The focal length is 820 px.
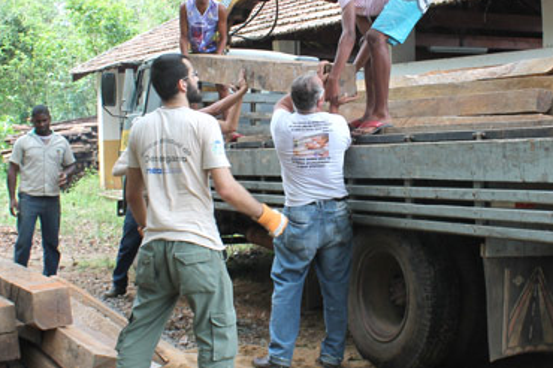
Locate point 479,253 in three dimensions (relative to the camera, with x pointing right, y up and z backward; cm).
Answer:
(126, -43, -505)

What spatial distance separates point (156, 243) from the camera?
3946 mm

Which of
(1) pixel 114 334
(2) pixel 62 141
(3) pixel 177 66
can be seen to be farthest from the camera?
(2) pixel 62 141

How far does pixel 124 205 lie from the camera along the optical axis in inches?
324

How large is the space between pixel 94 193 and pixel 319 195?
1301cm

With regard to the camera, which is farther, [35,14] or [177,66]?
[35,14]

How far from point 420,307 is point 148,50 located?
50.1 ft

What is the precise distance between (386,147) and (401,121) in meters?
0.74

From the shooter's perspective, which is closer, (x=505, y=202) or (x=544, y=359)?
(x=505, y=202)

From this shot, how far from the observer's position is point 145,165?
4027mm

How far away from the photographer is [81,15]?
84.1 feet

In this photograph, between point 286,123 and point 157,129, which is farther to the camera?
point 286,123

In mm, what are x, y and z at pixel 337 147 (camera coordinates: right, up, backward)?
(389, 235, -5227)

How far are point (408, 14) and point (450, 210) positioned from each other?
1697 mm

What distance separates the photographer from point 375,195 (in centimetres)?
518

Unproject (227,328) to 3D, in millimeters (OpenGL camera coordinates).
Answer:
(-232, -692, -3974)

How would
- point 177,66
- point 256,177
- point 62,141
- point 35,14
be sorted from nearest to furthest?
point 177,66 < point 256,177 < point 62,141 < point 35,14

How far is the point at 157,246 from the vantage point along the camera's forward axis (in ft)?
12.9

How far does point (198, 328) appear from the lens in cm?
399

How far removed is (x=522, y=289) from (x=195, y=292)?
183 cm

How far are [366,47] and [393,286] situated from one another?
173 centimetres

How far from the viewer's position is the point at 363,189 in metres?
5.31

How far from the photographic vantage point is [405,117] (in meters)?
5.85
